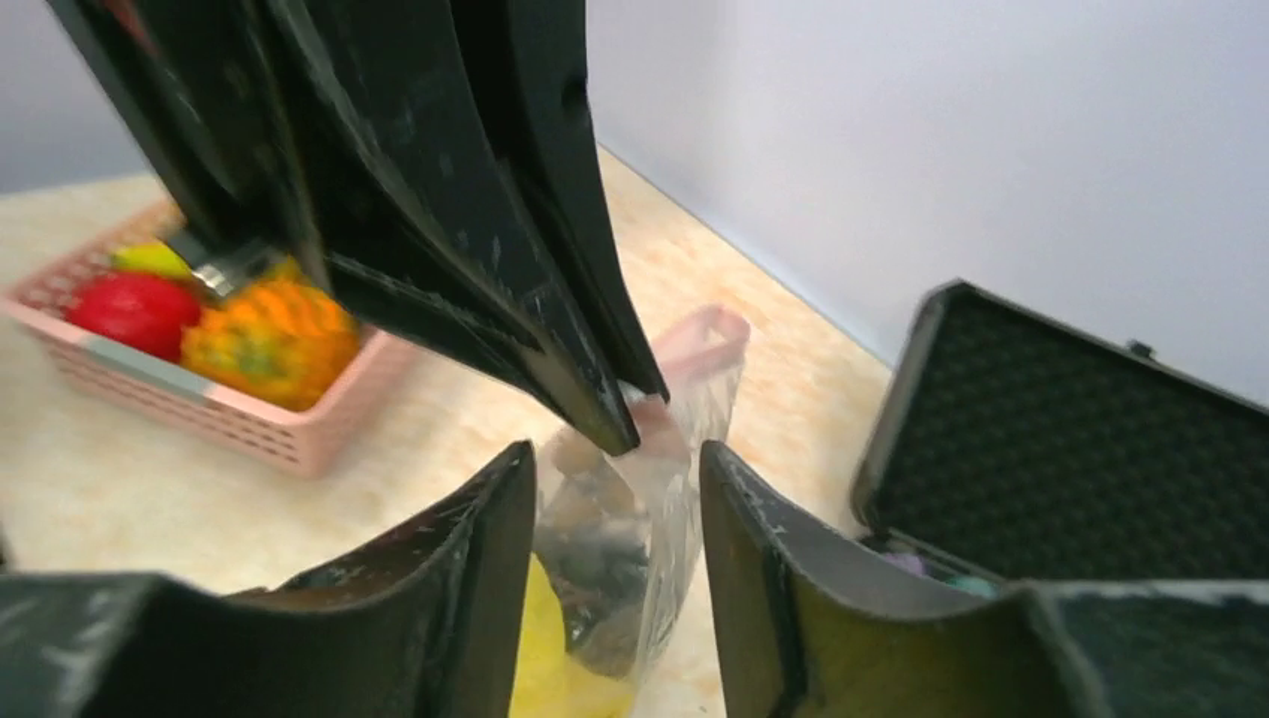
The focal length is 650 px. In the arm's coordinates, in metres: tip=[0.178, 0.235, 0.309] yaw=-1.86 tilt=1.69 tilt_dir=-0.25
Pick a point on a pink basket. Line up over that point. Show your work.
Pink basket: at (108, 370)
Spot straight below the gripper: (617, 452)
Offset right in the picture ≈ -0.271 m
Offset up in the picture ≈ 0.200 m
Picture right, in the arm's axes = (cos(yaw), sin(yaw)) = (cos(-1.86), sin(-1.86)) = (-0.285, -0.958)
Picture up, in the arm's axes = (-sin(yaw), cos(yaw)) = (0.958, -0.285)
Move = offset right × picture right + offset up × picture up = -0.271 × (-0.285, -0.958) + 0.200 × (0.958, -0.285) = (0.269, 0.203) m
Target = tip + move = (0.178, 0.235) + (0.269, 0.203) = (0.447, 0.438) m
Distance to move = √(0.269² + 0.203²) = 0.337 m
Lined up to begin with (within 0.02 m)? 0.337 ≥ 0.02, so no
